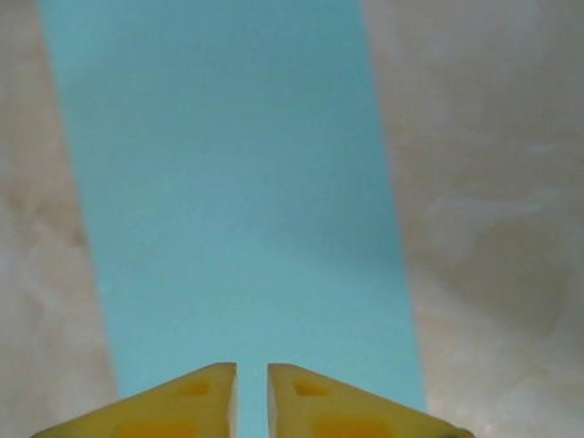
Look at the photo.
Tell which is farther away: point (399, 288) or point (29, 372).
Point (29, 372)
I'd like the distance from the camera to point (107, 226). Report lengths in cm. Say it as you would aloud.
Fifteen centimetres
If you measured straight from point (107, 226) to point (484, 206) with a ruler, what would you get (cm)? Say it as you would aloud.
Eleven centimetres
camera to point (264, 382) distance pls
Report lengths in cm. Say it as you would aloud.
Fourteen centimetres
